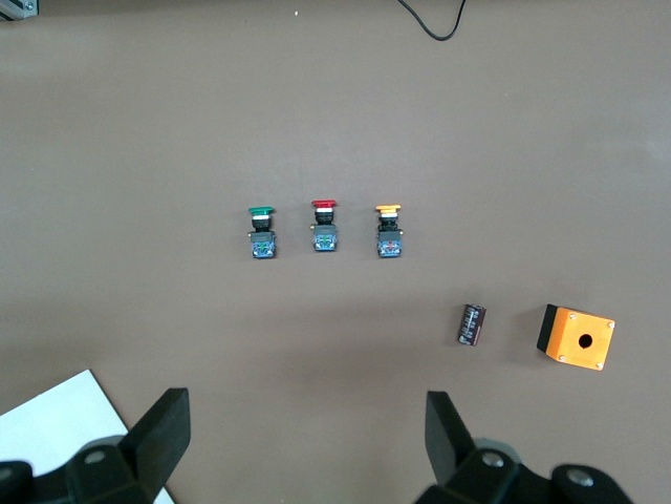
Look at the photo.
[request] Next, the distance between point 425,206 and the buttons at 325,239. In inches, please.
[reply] ~6.6 inches
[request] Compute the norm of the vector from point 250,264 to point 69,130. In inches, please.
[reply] I get 14.1 inches.
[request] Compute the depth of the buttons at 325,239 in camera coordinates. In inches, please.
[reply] It's 24.7 inches away.
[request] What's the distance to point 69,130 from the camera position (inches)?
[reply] Roughly 25.4 inches.
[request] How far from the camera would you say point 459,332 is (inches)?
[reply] Its depth is about 25.8 inches.
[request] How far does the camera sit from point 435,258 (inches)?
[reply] It's roughly 25.8 inches from the lens.
